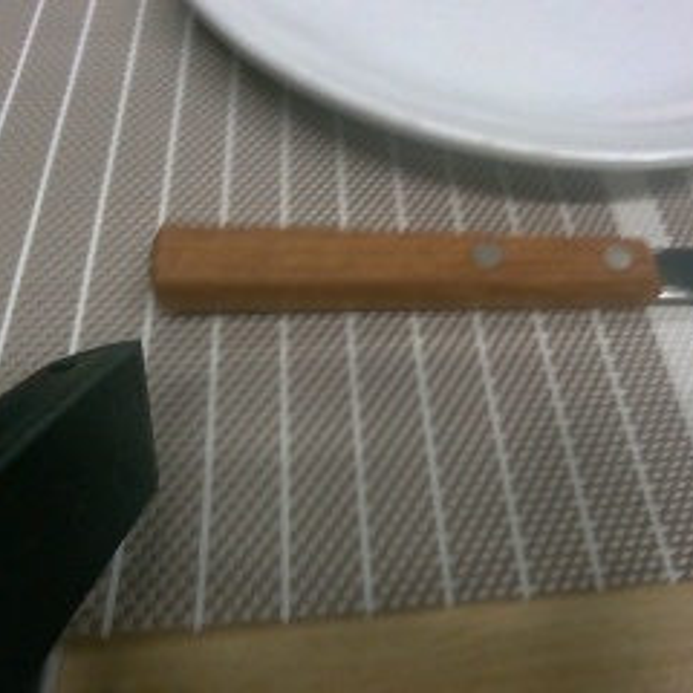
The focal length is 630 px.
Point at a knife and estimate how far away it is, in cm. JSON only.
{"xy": [255, 267], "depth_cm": 11.1}
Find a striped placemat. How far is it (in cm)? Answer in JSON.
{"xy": [420, 460], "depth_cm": 10.8}
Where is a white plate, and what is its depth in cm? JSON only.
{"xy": [564, 82], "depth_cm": 16.5}
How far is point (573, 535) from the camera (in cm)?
10.5
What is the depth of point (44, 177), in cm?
13.3
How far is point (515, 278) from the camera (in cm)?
11.8
